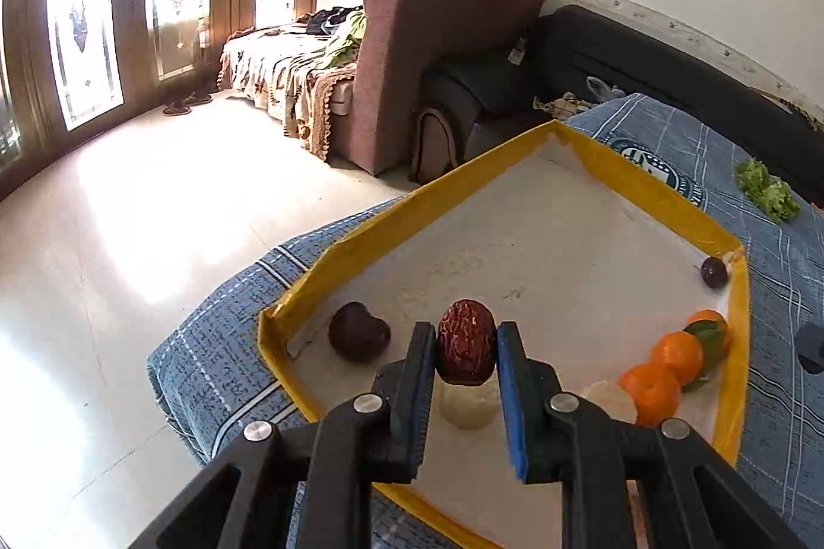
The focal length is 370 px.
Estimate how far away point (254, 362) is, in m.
0.151
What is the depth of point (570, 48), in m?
1.455
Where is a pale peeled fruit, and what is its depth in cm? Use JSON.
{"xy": [468, 406], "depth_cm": 14.1}
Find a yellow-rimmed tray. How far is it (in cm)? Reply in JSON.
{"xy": [373, 227], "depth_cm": 18.3}
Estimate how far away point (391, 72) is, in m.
1.204
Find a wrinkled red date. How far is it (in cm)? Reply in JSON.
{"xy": [466, 350], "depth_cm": 10.5}
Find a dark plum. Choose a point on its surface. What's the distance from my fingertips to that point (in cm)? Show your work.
Where the fingertips would meet: pixel (465, 332), depth: about 13.1 cm
Dark plum: pixel (360, 332), depth: about 15.9 cm
Ahead = object depth - fingertip depth = 15.9 - 13.1 = 2.8 cm
Right of the fingertips: about -4.8 cm
Down from the fingertips: about 0.9 cm
Total distance = sqrt(ahead^2 + right^2 + down^2) = sqrt(2.8^2 + (-4.8)^2 + 0.9^2) = 5.6 cm
